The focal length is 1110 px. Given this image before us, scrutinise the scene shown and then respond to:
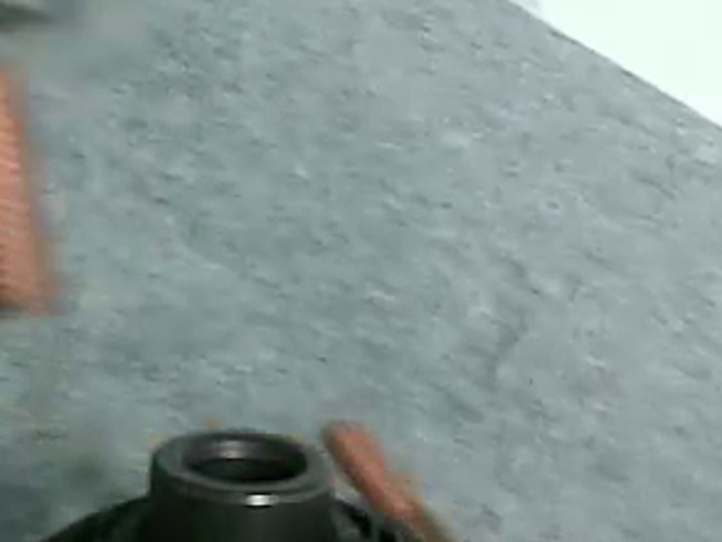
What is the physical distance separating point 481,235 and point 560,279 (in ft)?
0.090

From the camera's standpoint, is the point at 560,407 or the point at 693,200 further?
the point at 693,200

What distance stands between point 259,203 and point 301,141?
0.038 metres

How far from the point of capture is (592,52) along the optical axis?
0.463 metres

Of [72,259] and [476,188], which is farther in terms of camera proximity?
[476,188]

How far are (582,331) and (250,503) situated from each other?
0.751ft

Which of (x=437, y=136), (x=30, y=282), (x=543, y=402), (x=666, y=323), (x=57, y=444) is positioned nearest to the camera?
(x=30, y=282)

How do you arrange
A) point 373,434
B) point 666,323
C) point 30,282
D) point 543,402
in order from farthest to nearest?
point 666,323, point 543,402, point 373,434, point 30,282

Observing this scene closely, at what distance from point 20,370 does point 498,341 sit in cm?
13.1

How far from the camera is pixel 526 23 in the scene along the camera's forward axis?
1.521 ft

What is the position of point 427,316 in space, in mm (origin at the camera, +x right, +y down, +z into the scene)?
(18, 13, 309)

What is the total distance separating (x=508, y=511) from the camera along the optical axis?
0.266 metres

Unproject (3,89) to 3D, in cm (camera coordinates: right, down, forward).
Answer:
(-3.8, -1.9, 11.7)

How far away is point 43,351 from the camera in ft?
0.831

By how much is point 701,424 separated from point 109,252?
16.8 centimetres

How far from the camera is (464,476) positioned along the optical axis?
269mm

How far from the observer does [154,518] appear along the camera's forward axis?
0.376 feet

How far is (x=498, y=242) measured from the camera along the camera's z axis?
1.132 feet

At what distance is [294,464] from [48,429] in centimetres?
12.9

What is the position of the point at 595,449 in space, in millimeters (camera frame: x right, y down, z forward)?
(61, 47, 291)

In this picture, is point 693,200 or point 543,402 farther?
point 693,200

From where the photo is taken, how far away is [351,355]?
28.7 centimetres

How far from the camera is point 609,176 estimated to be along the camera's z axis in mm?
396
